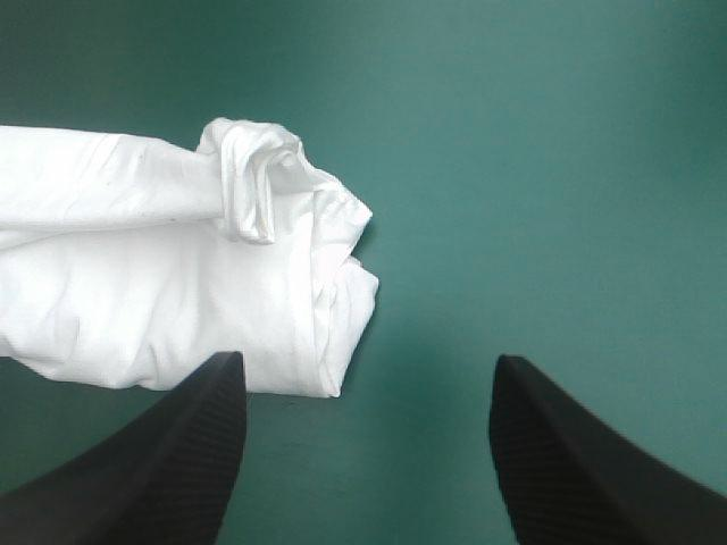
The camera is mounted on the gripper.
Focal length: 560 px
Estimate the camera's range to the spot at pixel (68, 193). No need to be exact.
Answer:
34cm
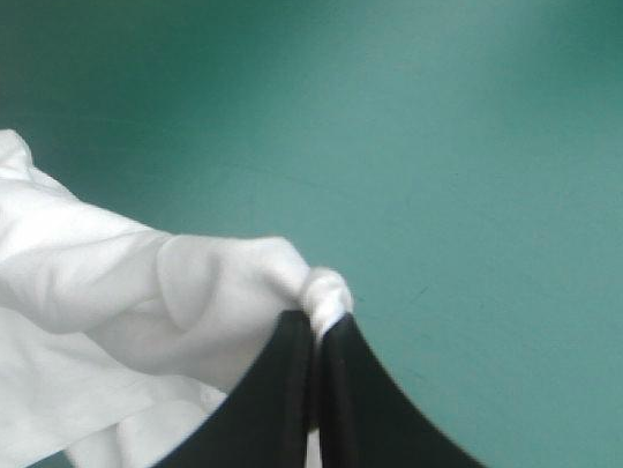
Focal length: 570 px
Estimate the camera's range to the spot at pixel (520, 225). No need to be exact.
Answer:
35cm
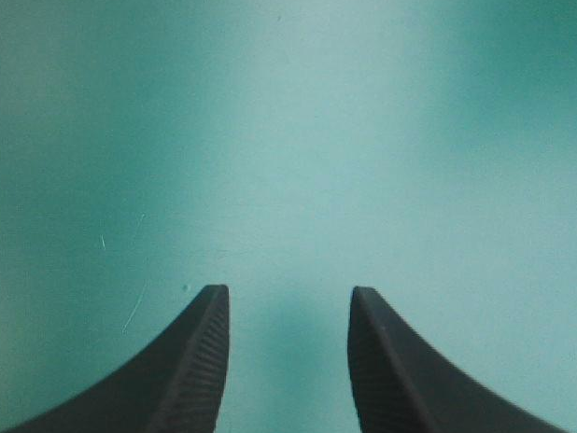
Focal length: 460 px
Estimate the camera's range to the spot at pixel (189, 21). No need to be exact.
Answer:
40cm
